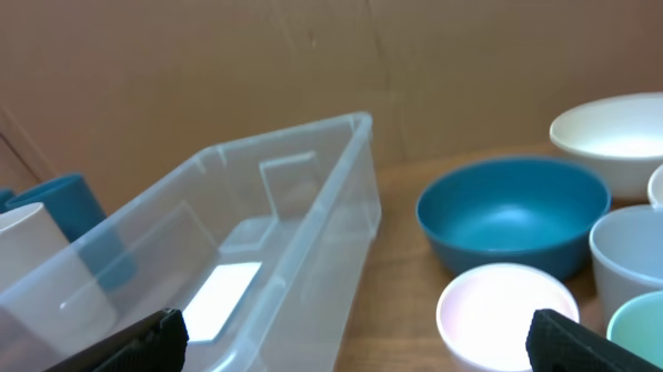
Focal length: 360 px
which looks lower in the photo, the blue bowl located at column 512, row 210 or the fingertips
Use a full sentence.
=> The fingertips are lower in the photo.
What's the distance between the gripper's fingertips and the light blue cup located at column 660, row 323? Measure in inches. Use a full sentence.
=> The Euclidean distance from the gripper fingertips to the light blue cup located at column 660, row 323 is 7.2 in.
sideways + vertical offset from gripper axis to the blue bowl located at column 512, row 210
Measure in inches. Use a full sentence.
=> Move the gripper 7.1 in to the right and 4.3 in down.
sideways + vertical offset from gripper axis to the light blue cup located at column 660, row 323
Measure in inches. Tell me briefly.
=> Shift 6.2 in to the right and 2.5 in down.
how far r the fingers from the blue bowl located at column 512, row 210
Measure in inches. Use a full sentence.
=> Measured from the fingertips, the blue bowl located at column 512, row 210 is 14.2 in away.
